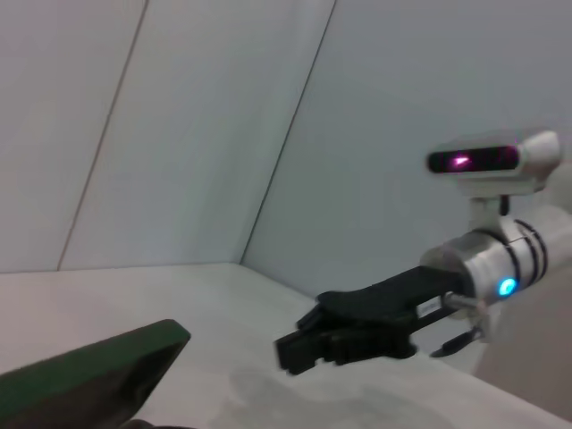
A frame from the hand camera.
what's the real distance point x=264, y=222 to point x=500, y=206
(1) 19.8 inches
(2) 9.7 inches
(1)
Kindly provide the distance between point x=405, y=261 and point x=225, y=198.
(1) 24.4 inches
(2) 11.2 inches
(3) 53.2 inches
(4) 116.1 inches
(2)
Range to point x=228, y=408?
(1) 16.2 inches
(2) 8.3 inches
(1)
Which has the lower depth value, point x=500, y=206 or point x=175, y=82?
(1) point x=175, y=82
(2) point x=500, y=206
(2)
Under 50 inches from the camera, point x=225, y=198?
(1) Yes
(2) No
(1)
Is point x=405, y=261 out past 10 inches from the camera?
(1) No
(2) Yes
(2)
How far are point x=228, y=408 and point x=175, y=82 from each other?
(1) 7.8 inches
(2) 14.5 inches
(2)
